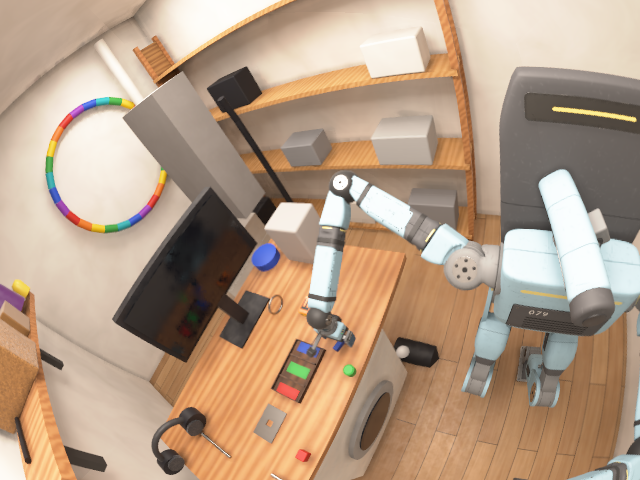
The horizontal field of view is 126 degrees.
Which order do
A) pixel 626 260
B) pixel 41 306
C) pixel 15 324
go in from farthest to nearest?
1. pixel 41 306
2. pixel 15 324
3. pixel 626 260

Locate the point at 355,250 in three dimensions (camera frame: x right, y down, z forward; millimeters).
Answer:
(155, 46, 1258)

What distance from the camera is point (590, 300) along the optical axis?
305mm

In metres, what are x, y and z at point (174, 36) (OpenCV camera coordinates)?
(-1.271, -1.777, 1.874)

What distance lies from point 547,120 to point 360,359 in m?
0.888

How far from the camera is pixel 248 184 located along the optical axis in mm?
1811

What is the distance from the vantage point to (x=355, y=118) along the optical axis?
6.543 feet

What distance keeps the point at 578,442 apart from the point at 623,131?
170.0 cm

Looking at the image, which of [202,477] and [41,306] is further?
[41,306]

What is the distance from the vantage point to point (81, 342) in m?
1.827

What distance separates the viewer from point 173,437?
966 mm

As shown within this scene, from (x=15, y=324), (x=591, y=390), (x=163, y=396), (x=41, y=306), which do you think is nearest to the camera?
(x=15, y=324)

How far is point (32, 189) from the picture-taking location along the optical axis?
1420 mm

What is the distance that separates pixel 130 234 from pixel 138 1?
207.6 centimetres

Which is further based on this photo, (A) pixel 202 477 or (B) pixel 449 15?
(B) pixel 449 15

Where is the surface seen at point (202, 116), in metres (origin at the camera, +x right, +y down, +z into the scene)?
(-0.664, -0.698, 1.448)

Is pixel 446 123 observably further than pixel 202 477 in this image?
Yes

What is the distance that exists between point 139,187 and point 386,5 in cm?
240.0

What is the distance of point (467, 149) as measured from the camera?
1459mm

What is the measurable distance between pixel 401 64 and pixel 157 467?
92.43 inches

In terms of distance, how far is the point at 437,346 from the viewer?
66.08 inches

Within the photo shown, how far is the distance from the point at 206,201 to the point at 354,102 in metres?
1.371

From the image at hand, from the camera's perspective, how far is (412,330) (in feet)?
5.979
